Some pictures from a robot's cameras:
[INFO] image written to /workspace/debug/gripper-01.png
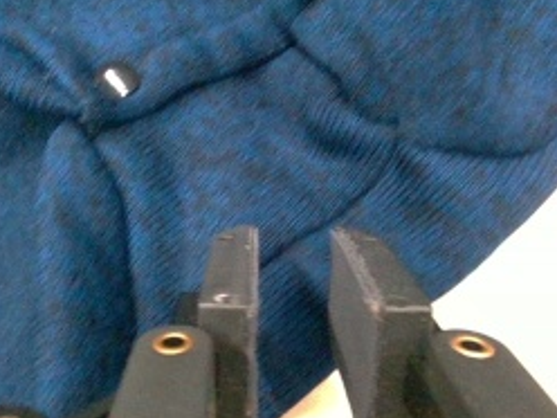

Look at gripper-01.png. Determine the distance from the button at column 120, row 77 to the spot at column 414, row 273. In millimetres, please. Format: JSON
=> {"result_mm": 102}
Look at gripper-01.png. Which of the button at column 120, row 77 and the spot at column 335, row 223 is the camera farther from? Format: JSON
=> {"result": "button at column 120, row 77"}
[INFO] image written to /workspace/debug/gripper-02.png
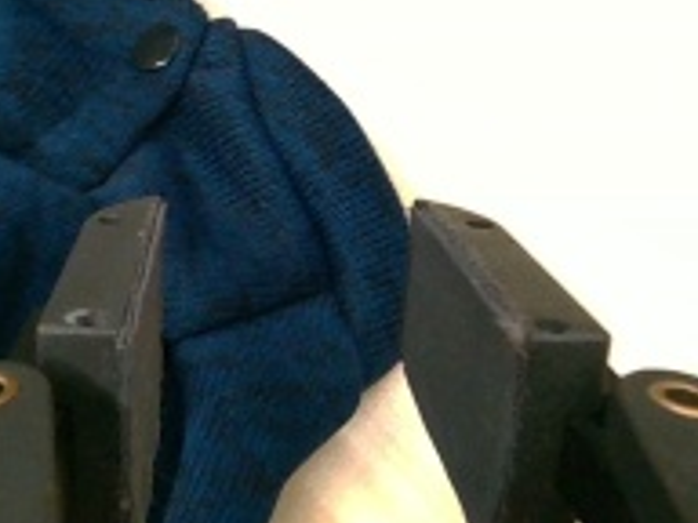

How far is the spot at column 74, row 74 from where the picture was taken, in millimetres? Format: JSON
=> {"result_mm": 177}
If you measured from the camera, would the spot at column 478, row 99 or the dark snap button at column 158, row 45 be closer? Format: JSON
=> {"result": "dark snap button at column 158, row 45"}
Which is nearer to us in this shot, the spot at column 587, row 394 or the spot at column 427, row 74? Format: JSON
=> {"result": "spot at column 587, row 394"}
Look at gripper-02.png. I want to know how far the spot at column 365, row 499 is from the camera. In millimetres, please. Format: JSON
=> {"result_mm": 166}
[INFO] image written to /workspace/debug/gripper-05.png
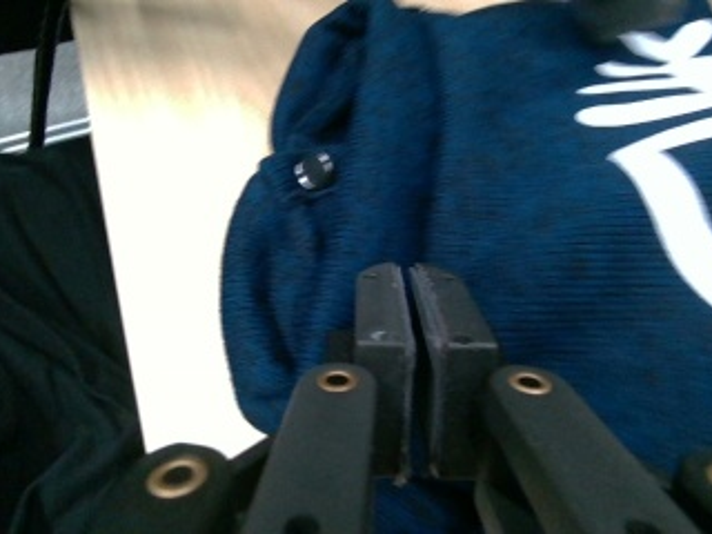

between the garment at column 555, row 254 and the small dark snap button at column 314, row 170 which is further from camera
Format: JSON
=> {"result": "small dark snap button"}
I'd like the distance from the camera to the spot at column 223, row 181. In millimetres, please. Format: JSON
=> {"result_mm": 198}
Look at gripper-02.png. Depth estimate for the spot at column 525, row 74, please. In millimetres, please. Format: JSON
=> {"result_mm": 207}
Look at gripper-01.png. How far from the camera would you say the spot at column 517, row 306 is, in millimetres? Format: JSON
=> {"result_mm": 135}
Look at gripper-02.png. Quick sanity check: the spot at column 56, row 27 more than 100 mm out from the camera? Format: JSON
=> {"result": true}
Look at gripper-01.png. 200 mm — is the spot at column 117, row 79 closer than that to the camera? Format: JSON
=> {"result": true}
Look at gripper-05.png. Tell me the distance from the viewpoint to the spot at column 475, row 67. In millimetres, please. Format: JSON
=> {"result_mm": 180}
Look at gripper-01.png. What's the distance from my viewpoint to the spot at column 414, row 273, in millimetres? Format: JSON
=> {"result_mm": 117}
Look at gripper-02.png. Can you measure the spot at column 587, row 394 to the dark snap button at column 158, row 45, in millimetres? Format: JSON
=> {"result_mm": 134}
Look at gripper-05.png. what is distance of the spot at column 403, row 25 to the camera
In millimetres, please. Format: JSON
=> {"result_mm": 190}
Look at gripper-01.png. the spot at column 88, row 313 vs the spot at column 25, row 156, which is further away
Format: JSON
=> {"result": "spot at column 25, row 156"}
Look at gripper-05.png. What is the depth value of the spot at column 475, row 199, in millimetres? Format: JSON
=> {"result_mm": 149}
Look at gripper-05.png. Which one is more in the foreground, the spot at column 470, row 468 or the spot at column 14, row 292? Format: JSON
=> {"result": "spot at column 470, row 468"}
